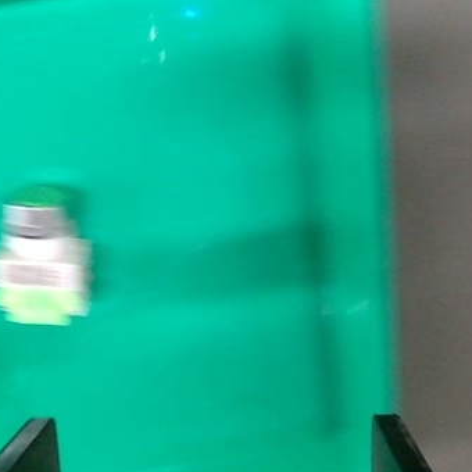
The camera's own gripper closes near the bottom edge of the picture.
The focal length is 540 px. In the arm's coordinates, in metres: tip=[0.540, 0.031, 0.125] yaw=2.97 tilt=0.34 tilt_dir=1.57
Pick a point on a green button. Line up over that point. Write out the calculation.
Green button: pixel (39, 270)
Going straight down, the gripper lands at: (215, 259)
Error right in the picture: about -0.085 m
Error up in the picture: about 0.010 m (measured parallel to the ground, though from here the point appears below the landing spot)
Picture right, in the arm's axes = (cos(yaw), sin(yaw)) = (cos(2.97), sin(2.97)) = (-0.985, 0.171)
Picture up, in the arm's axes = (-sin(yaw), cos(yaw)) = (-0.171, -0.985)
Move = error right * picture right + error up * picture up = -0.085 * (-0.985, 0.171) + 0.010 * (-0.171, -0.985) = (0.082, -0.024) m
Goal = tip + move = (0.540, 0.031) + (0.082, -0.024) = (0.622, 0.007) m
Length of the move = sqrt(0.082^2 + (-0.024)^2) = 0.085 m
Lined up before moving (within 0.02 m)? 0.085 >= 0.02, so no
